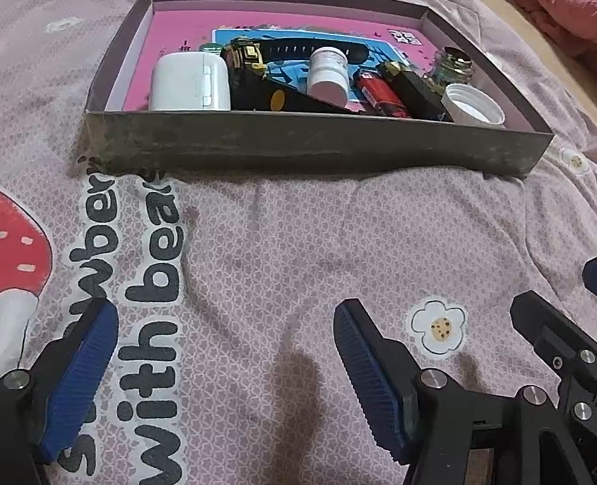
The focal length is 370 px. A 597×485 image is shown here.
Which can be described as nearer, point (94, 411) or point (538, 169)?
point (94, 411)

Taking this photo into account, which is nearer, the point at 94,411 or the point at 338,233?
the point at 94,411

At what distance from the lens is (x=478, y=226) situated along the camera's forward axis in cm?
20.0

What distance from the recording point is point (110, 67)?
7.33 inches

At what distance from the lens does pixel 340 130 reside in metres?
0.180

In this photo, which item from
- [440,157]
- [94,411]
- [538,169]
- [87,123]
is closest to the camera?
[94,411]

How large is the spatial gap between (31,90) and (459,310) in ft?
0.987

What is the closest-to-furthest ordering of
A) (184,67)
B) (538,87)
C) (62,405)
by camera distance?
(62,405) < (184,67) < (538,87)

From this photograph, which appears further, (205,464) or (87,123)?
(87,123)

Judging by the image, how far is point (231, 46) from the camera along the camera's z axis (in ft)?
0.611

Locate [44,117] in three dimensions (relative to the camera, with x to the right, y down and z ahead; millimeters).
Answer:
(-158, -77, 184)

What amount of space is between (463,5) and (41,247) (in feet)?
1.904

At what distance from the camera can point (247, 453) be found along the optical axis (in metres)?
0.123

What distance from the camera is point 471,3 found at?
420 millimetres

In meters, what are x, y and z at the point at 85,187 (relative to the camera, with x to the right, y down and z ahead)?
(-0.107, -0.027, 0.165)

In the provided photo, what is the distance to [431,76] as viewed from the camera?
10.46 inches

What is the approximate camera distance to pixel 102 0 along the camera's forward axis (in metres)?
0.281

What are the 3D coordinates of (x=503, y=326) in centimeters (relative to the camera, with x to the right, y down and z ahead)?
(11.3, 4.7, 17.6)

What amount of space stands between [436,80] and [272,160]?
0.551ft

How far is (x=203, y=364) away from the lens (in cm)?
13.8

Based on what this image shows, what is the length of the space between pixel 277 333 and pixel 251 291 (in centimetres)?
2.2

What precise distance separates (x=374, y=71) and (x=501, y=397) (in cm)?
25.7

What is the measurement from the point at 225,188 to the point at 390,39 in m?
0.256
